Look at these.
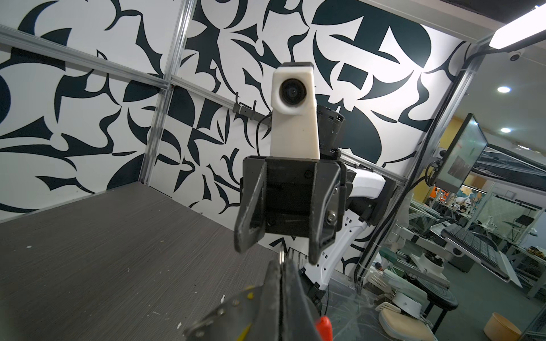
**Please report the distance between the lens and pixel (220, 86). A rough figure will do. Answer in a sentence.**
Its depth is about 31 inches.

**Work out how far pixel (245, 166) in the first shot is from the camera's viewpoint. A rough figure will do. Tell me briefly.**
Approximately 6 inches.

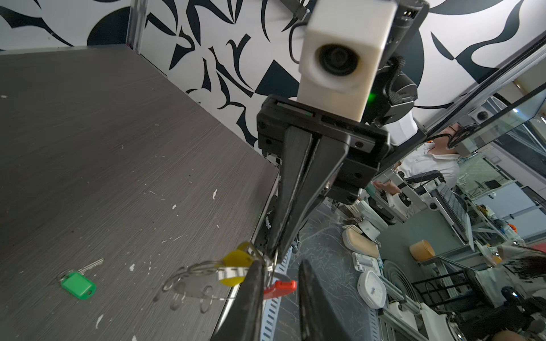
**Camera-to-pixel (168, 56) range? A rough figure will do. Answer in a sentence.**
Its depth is about 29 inches.

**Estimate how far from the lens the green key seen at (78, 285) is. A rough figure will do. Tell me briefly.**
12 inches from the camera.

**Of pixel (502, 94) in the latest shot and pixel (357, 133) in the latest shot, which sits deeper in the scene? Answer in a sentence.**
Pixel (502, 94) in the latest shot is the farther one.

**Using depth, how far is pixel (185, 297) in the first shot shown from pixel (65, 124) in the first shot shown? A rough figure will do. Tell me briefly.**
Looks like 22 inches.

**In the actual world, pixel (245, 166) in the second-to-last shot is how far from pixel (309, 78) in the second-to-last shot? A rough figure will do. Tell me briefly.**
Estimated: 3 inches.

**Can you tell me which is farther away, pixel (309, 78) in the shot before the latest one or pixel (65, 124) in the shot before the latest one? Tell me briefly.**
pixel (65, 124) in the shot before the latest one

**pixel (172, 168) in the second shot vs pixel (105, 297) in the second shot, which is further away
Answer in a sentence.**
I'd go with pixel (172, 168) in the second shot.

